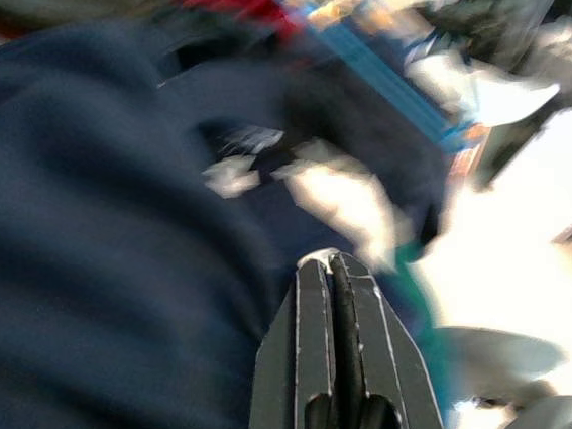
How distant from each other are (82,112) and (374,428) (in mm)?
94

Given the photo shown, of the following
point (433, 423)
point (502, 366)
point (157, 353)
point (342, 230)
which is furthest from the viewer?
point (502, 366)

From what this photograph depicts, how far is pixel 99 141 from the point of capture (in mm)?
99

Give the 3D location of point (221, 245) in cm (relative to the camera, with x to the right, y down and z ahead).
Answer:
(-1.6, 0.8, 10.3)

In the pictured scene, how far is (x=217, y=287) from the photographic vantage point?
9.8 cm

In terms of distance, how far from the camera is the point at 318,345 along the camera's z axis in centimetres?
6.7

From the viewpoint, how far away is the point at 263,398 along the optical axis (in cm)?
6.4

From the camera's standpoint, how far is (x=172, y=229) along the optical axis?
0.10 m

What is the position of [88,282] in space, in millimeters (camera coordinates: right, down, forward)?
(-41, 14, 86)

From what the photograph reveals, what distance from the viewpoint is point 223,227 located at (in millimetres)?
103

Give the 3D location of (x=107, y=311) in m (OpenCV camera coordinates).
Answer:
(-0.036, 0.020, 0.084)

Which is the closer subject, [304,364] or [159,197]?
[304,364]

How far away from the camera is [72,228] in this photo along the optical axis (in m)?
0.09

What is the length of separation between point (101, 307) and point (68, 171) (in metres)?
0.04

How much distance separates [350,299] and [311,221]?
6.1 centimetres

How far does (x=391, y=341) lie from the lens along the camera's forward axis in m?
0.07

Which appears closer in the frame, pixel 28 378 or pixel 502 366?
pixel 28 378

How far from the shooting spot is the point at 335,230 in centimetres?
14.0

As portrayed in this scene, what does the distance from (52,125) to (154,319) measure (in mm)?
54

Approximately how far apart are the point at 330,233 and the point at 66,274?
0.257 feet

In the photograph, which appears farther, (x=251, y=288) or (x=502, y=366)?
(x=502, y=366)

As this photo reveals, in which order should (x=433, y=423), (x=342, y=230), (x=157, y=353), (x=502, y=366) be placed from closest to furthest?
(x=433, y=423)
(x=157, y=353)
(x=342, y=230)
(x=502, y=366)

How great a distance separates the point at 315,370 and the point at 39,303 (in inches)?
2.27
